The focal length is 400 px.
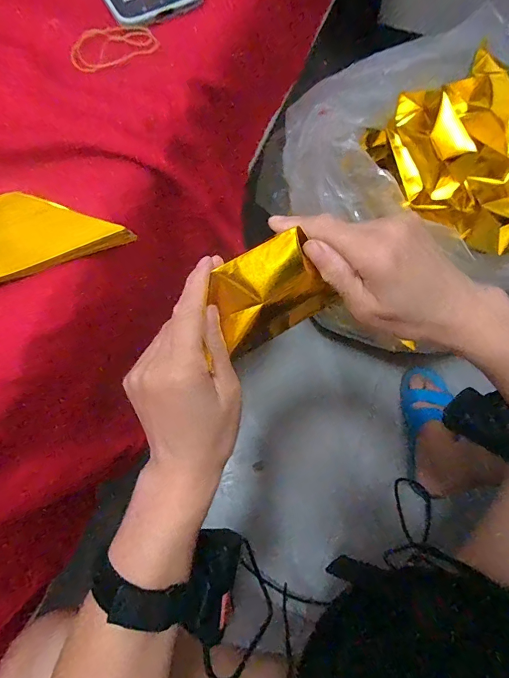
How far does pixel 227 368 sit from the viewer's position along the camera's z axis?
260 millimetres

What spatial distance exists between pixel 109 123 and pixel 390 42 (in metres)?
0.963

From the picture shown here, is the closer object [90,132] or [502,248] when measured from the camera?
[90,132]

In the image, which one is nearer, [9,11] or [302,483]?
[9,11]

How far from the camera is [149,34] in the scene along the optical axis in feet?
0.996

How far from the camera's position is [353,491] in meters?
0.715

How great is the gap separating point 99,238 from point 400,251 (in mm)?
187

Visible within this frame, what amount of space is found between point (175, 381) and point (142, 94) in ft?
0.686

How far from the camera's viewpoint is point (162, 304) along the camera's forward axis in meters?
0.306

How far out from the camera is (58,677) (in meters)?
0.250

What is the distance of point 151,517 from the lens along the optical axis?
0.256 m

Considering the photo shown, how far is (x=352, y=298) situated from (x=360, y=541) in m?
0.571

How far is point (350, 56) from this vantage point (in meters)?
0.949

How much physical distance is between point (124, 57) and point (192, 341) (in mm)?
225

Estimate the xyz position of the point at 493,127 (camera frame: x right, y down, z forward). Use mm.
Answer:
(290, -257, 485)

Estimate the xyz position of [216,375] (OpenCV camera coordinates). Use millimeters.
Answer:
(-24, 23, 252)

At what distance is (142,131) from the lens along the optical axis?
0.280 meters

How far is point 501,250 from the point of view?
438mm

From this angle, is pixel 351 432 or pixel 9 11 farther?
pixel 351 432

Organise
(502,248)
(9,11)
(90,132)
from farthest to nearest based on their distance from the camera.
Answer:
(502,248) > (9,11) > (90,132)

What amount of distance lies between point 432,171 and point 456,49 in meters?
0.676

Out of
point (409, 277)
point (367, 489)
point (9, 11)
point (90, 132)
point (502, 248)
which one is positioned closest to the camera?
point (409, 277)

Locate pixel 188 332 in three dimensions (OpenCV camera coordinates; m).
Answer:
(-0.040, -0.004, 0.241)
